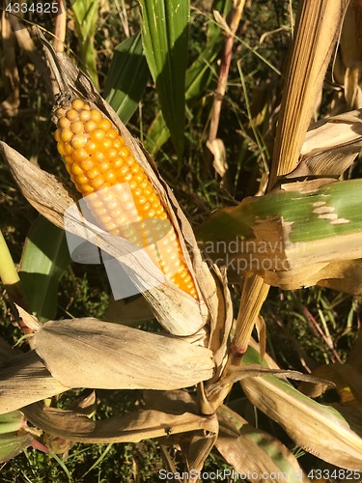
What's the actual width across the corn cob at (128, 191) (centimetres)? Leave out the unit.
4.0

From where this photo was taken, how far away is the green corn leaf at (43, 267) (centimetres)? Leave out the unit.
64.2

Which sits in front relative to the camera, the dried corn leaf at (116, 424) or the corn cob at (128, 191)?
corn cob

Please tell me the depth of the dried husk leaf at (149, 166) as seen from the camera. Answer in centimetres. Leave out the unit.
46.7

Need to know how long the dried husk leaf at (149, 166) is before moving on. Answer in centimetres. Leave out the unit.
20.7

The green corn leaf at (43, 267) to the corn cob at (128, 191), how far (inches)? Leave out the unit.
8.8

